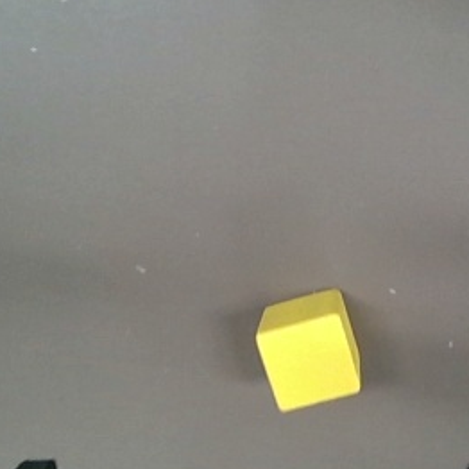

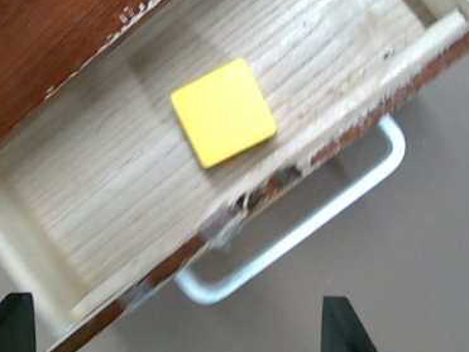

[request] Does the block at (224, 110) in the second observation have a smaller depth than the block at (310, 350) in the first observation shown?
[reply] yes
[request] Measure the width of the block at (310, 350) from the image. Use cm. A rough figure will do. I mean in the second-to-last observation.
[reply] approx. 5cm
